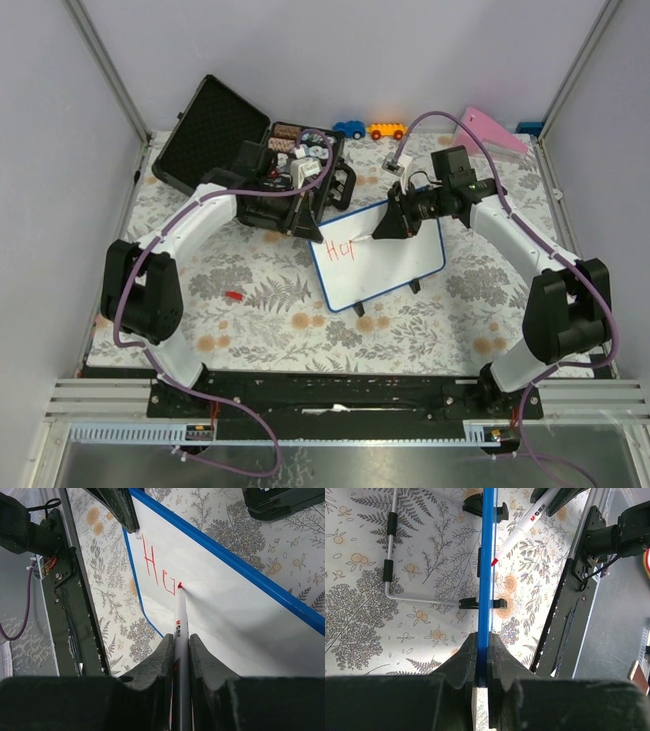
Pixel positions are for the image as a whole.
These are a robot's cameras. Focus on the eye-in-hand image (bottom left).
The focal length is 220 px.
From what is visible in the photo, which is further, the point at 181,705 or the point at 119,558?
the point at 119,558

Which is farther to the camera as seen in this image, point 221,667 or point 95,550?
point 95,550

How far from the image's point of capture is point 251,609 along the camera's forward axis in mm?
128

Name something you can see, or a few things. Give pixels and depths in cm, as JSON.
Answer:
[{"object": "marker", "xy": [181, 619], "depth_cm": 15.5}]

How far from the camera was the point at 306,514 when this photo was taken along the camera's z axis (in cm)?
26.6

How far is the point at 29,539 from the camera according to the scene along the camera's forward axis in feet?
1.538

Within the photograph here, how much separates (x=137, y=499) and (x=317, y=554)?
0.228 m

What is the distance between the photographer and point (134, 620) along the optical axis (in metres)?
0.395

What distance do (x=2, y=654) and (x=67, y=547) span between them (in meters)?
0.343

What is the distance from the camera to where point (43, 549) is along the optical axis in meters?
0.503

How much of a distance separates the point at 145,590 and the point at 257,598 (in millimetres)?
173

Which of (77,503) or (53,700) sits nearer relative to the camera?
(53,700)

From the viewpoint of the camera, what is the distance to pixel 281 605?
0.106 meters

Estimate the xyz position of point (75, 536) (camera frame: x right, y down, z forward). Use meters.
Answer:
(-0.201, -0.169, 0.531)

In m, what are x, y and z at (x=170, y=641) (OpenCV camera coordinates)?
(0.005, 0.019, 0.127)

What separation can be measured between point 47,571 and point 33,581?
6.8 centimetres

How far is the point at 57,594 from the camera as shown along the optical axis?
52.2 centimetres

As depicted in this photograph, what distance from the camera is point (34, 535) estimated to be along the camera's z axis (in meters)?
0.478
